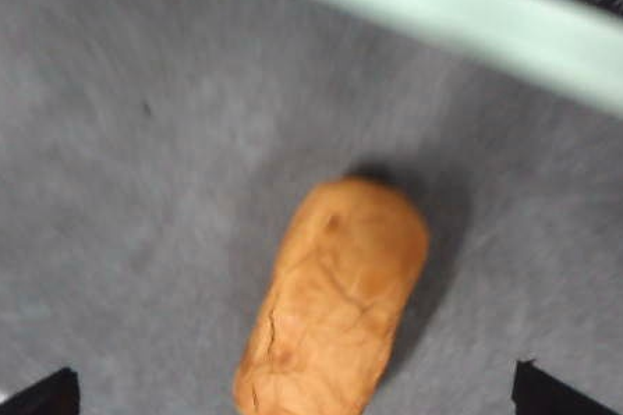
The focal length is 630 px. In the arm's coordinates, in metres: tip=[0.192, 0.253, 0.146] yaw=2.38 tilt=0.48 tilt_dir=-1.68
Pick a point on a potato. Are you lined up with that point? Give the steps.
Potato: at (333, 307)
Going straight down, the gripper lands at: (370, 333)
Gap right in the image ≈ -0.010 m
Gap up in the image ≈ 0.008 m
Image right, in the arm's axes = (cos(yaw), sin(yaw)) = (cos(2.38), sin(2.38)) = (-0.724, 0.690)
Image up, in the arm's axes = (-sin(yaw), cos(yaw)) = (-0.690, -0.724)
Move = gap right × image right + gap up × image up = -0.010 × (-0.724, 0.690) + 0.008 × (-0.690, -0.724) = (0.002, -0.013) m
Goal = tip + move = (0.192, 0.253) + (0.002, -0.013) = (0.194, 0.240) m
Length of the move = √(0.002² + (-0.013)²) = 0.013 m
Lined up (within 0.02 m)? 0.013 < 0.02, so yes
